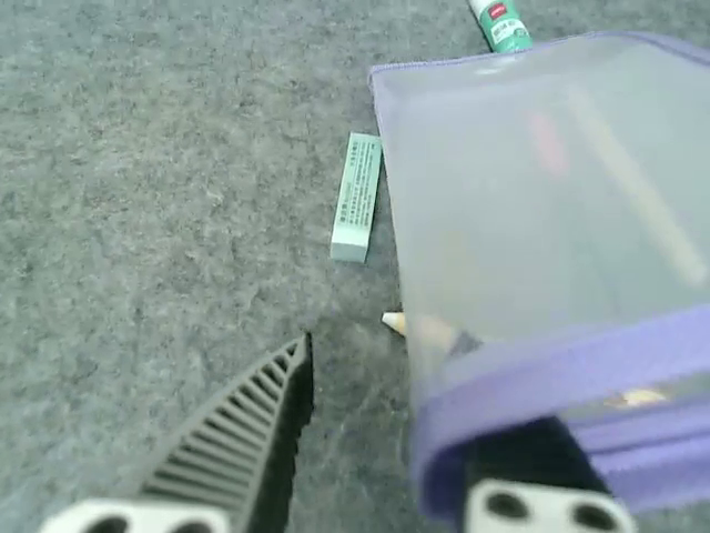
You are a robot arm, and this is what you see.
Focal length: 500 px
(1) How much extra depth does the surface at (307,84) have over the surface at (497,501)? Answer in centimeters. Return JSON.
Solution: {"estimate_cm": 19.0}
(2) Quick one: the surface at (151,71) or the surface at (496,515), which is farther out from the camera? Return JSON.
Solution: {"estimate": "surface at (151,71)"}
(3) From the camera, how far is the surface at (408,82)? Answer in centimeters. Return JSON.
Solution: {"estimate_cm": 25.7}
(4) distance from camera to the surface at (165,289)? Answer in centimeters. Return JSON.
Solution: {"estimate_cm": 21.1}
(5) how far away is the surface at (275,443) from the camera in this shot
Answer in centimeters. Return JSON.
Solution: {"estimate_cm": 8.8}
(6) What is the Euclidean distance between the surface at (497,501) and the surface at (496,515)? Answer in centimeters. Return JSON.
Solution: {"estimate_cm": 0.3}
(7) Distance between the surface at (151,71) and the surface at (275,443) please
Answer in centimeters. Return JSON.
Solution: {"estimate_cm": 23.5}
